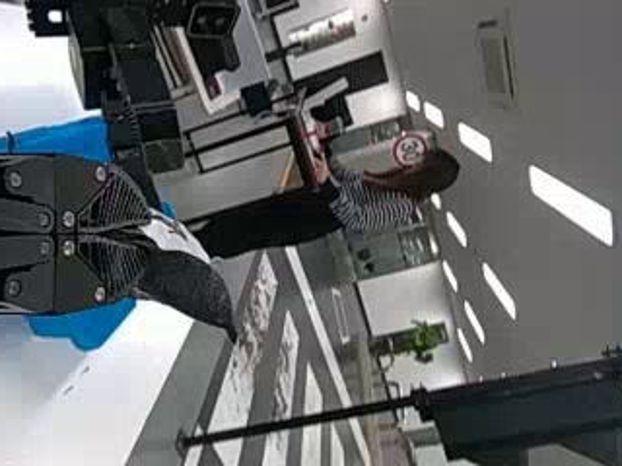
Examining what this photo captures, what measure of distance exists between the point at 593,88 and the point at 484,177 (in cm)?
241.3

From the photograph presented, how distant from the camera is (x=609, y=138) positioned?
9.430ft

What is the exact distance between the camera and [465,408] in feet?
5.85

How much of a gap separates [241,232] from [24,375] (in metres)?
1.67

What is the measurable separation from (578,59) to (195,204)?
2.81m

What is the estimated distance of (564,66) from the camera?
313.9 cm

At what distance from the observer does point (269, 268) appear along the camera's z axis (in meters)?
4.26

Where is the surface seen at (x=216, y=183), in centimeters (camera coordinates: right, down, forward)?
(-77.8, -40.7, 341.9)

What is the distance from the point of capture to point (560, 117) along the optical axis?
337.0cm

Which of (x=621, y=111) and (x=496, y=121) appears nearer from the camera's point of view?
(x=621, y=111)

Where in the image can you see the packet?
(191, 286)

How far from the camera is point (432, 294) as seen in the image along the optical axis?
7.99 metres

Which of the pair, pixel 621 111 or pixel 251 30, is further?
pixel 621 111

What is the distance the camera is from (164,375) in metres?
0.68

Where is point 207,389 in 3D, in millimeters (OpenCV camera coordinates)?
(-596, 892, 2370)

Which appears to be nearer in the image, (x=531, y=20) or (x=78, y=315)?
(x=78, y=315)

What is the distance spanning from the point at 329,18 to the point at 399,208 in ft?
19.36

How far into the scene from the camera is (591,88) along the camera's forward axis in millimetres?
2914
